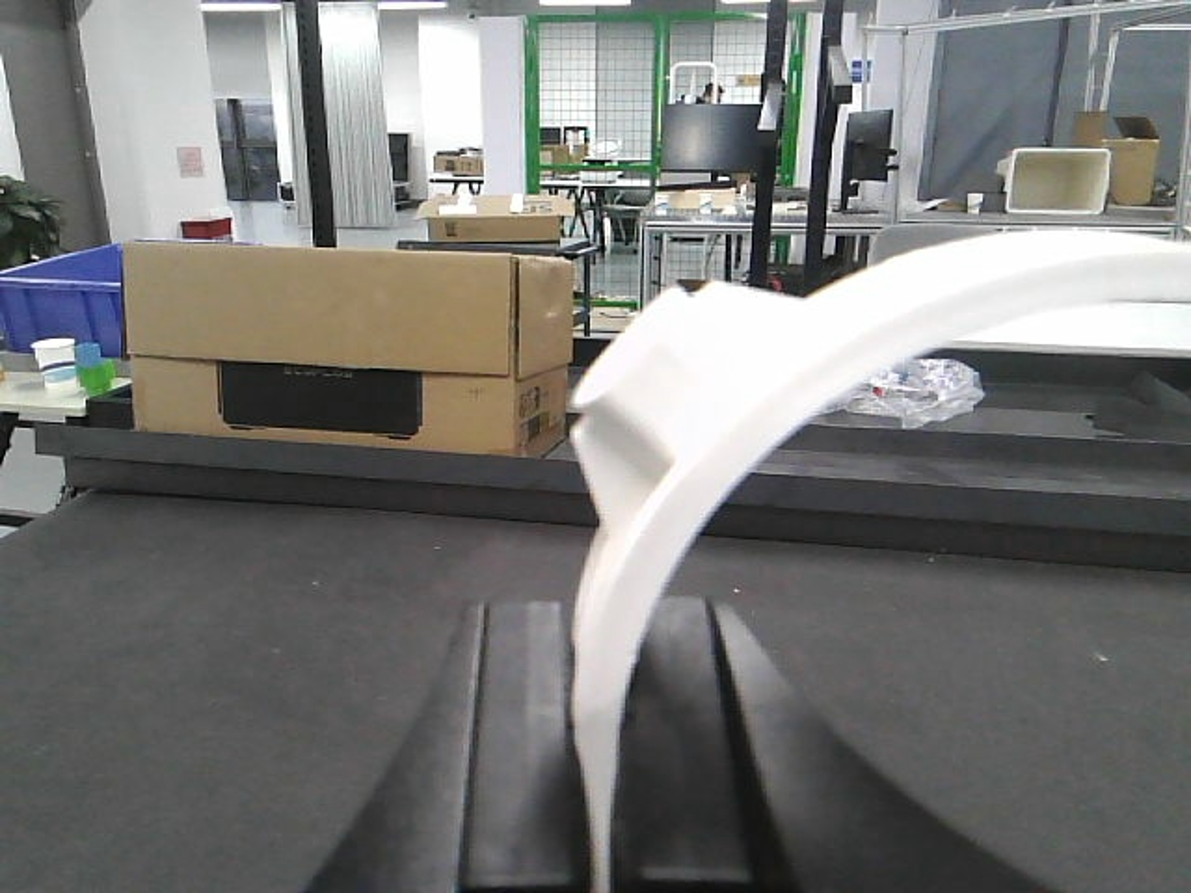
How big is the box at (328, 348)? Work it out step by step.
Real size ≈ 52.1 cm
Opposite edges: (130, 342), (568, 356)
Size in pixels = √((568 - 130)² + (356 - 342)²) = 438 px
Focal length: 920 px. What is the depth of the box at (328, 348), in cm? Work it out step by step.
Depth = focal length × real size / size in pixels = 920 × 52.1 / 438 = 109.4 cm
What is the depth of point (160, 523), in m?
1.064
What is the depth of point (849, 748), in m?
0.082
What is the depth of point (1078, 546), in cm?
91.5
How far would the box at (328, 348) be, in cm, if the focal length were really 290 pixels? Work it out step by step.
Depth = focal length × real size / size in pixels = 290 × 52.1 / 438 = 34.5 cm
